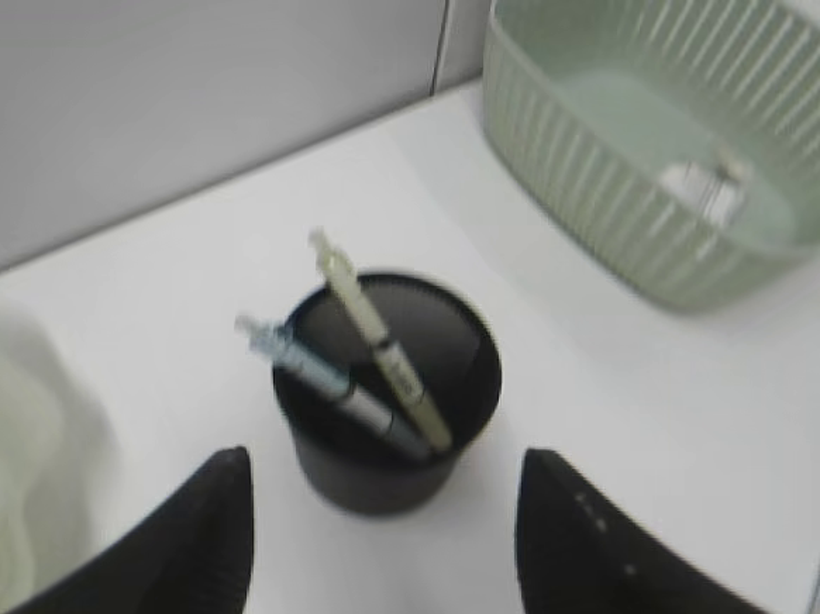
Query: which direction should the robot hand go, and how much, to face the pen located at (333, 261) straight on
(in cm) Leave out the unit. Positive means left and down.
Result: (1.6, -0.3)
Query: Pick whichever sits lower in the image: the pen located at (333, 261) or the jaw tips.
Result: the jaw tips
